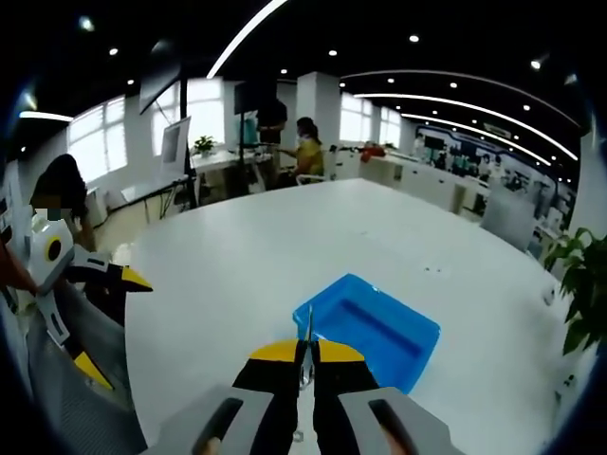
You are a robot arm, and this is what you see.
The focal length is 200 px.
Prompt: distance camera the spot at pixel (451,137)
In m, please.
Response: 4.08 m.

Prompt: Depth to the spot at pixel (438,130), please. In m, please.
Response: 4.37 m.

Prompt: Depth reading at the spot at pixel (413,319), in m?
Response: 0.23 m.

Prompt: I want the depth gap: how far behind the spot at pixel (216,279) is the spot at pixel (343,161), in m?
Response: 2.87 m.

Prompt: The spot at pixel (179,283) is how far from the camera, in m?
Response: 0.33 m.

